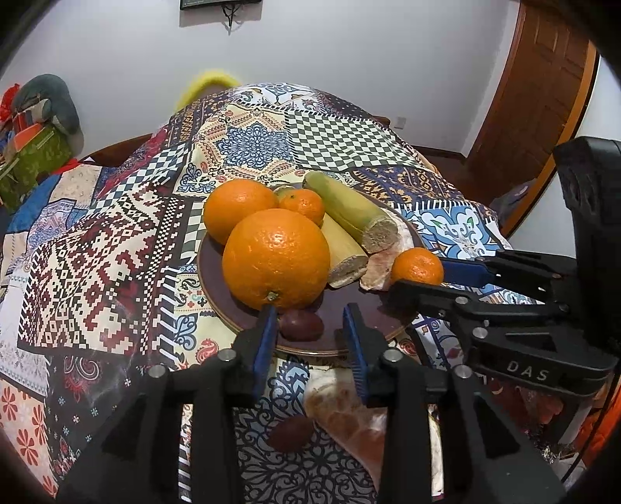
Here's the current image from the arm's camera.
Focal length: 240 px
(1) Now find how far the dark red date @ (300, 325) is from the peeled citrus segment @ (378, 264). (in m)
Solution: Just about 0.082 metres.
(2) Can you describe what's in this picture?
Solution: A plate of oranges and other food sits on a colourful patchwork-patterned cloth, with black gripper parts in the foreground and a door in the background.
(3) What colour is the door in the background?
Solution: Dark brown.
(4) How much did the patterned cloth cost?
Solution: I can't tell the cloth's price from a photo.
